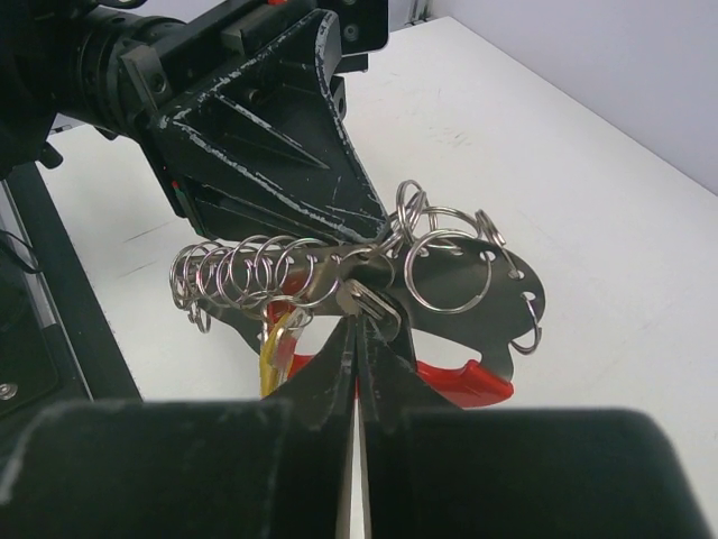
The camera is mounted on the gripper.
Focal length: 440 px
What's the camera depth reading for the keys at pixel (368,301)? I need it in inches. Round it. 6
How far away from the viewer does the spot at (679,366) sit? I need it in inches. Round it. 17
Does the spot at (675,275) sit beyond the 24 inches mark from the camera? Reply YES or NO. NO
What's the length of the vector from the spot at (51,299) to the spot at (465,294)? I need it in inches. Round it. 17
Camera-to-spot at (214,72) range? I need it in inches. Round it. 6
